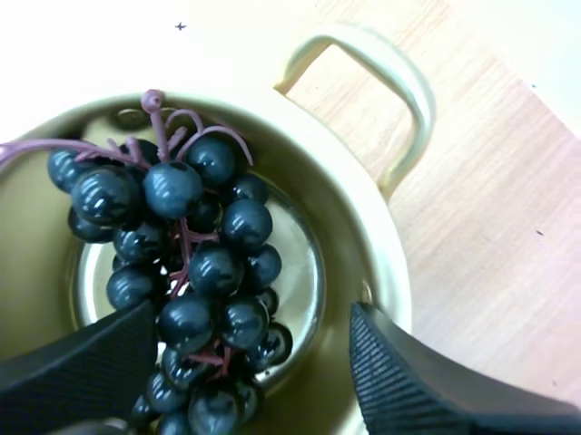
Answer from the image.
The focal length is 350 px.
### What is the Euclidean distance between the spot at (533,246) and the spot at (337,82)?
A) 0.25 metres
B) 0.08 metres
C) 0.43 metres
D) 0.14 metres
D

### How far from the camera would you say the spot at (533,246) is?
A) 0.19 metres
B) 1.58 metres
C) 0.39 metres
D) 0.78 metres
A

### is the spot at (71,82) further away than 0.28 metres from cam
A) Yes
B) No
B

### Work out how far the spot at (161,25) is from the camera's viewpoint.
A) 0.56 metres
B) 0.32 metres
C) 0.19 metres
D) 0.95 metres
C

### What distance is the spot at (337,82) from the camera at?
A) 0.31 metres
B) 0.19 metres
B

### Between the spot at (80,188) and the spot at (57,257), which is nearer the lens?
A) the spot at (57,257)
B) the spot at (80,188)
B

